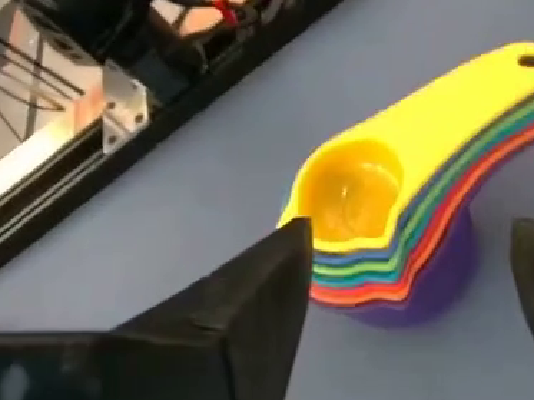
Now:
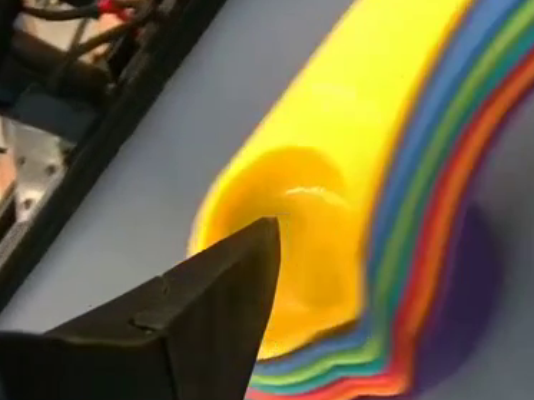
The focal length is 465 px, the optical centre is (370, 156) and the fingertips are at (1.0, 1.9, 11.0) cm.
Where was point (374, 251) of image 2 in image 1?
[406, 215]
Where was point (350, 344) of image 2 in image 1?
[379, 257]
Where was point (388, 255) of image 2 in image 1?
[413, 220]
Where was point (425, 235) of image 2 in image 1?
[438, 215]
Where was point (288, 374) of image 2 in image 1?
[335, 268]
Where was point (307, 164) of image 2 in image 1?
[380, 153]
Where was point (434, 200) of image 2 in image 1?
[449, 196]
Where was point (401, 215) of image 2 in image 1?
[429, 204]
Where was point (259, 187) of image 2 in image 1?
[345, 158]
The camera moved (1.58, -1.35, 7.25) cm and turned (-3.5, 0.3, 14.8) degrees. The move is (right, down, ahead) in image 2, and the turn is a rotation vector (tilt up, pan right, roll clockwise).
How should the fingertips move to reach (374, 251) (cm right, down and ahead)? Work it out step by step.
Same point in image 1: (406, 215)
Lens distortion: small
Without the rotation = (406, 215) rotated by (3.5, -0.3, -14.8) degrees = (414, 176)
Parallax in y = 176 - 251 = -75 px
Pixels from centre = 176 - 156 = 20 px
Depth = (focal length * move down - pixels from centre * move ahead) / parallax = (465 * (-1.35) - 20 * 7.25) / (-75) = (-627.75 - 145) / (-75) = -772.75 / (-75) = 10.3 cm
Right of the camera = (x - centre x) * depth / focal length = (374 - 370) * 10.3 / 465 = 0.1 cm
Down from the camera = (y - centre y) * depth / focal length = (251 - 156) * 10.3 / 465 = 2.1 cm
From the fingertips = (right, down, depth) - fingertips = (0.1, 2.1, 10.3) - (1.0, 1.9, 11.0) = (-0.9, 0.2, -0.7) cm
Between the fingers? yes
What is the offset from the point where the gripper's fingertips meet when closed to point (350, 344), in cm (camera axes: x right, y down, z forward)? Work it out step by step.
Same point in image 1: (379, 257)
Lens distortion: small
Without the rotation = (379, 257) rotated by (3.5, -0.3, -14.8) degrees = (398, 223)
Parallax in y = 223 - 344 = -121 px
Pixels from centre = 223 - 156 = 67 px
Depth = (focal length * move down - pixels from centre * move ahead) / parallax = (465 * (-1.35) - 67 * 7.25) / (-121) = (-627.75 - 485.75) / (-121) = -1113.5 / (-121) = 9.2 cm
Right of the camera = (x - centre x) * depth / focal length = (350 - 370) * 9.2 / 465 = -0.4 cm
Down from the camera = (y - centre y) * depth / focal length = (344 - 156) * 9.2 / 465 = 3.7 cm
From the fingertips = (right, down, depth) - fingertips = (-0.4, 3.7, 9.2) - (1.0, 1.9, 11.0) = (-1.4, 1.8, -1.8) cm
Between the fingers? maybe
